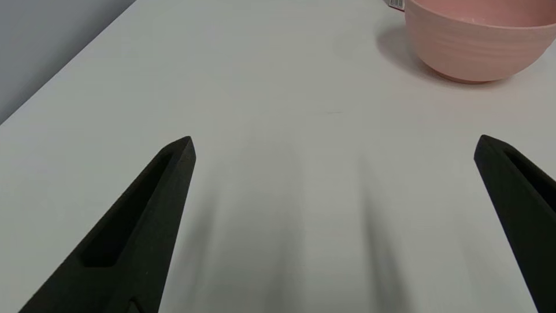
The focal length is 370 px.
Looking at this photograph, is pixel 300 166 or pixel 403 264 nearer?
pixel 403 264

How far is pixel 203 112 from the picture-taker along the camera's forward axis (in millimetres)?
329

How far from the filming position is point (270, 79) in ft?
1.221

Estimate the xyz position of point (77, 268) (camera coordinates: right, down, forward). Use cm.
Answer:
(-3.9, 2.2, 7.5)

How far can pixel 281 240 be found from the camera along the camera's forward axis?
0.729ft

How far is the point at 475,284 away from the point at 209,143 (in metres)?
0.206

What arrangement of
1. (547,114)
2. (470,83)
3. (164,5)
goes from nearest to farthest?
(547,114) → (470,83) → (164,5)

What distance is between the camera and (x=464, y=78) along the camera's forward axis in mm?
341

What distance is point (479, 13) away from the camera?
0.395m

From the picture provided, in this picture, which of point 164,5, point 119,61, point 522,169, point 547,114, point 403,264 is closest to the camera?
point 522,169

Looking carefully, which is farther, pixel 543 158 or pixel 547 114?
pixel 547 114

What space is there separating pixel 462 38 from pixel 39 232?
340 millimetres

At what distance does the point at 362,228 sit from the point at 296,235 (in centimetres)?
4.1

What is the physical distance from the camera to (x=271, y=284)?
20.0cm

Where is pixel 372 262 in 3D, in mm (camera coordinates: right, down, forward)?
(54, 61, 207)

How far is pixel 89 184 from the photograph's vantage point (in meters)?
0.265

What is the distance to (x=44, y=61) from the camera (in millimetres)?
393

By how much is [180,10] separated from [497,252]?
48.8 centimetres

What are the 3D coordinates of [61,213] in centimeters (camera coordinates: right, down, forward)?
(-13.5, 3.6, 24.6)

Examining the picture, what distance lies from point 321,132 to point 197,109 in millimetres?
111

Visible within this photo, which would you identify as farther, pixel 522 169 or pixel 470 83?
pixel 470 83

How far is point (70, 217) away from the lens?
0.796 ft

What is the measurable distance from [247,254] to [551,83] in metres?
0.351
